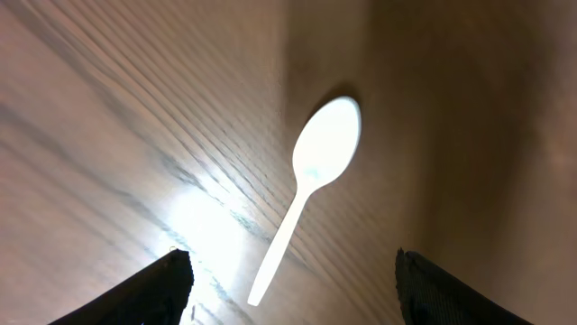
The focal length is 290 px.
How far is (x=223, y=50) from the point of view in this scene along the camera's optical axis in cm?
18.4

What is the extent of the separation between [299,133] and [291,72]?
0.039 meters

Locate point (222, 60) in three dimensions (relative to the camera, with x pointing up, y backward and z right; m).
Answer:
(0.064, -0.185, -0.043)

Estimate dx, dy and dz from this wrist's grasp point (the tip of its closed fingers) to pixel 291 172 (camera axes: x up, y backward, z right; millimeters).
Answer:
(27, -108, 2)

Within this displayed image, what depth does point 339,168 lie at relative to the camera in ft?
0.651

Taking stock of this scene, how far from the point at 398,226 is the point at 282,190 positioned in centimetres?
9.0

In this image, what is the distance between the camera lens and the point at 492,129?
0.203m

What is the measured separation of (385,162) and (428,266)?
133mm

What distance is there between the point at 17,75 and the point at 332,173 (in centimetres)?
21.0

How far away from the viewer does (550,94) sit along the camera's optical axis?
0.654 feet

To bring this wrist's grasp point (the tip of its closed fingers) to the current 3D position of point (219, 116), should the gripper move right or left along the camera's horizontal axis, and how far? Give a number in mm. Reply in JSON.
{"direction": "left", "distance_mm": 46}

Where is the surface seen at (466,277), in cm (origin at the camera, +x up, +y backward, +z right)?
(-9.1, -22.9, 13.9)

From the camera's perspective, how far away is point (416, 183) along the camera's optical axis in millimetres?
209

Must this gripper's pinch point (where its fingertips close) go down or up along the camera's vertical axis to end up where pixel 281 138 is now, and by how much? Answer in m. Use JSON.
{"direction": "up", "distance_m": 0.050}

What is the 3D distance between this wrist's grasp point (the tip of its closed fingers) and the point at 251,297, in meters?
0.149

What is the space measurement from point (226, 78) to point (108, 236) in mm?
141

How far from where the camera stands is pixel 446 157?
0.676 feet

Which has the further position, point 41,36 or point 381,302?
point 381,302

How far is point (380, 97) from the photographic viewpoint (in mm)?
195

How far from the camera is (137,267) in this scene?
21.5 cm

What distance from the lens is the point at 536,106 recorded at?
0.659ft

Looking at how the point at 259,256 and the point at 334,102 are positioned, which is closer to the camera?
the point at 334,102

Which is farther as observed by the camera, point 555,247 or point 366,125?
point 555,247

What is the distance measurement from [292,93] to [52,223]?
19.1 centimetres

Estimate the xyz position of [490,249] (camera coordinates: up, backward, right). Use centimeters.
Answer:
(-6.7, -22.4, 15.5)
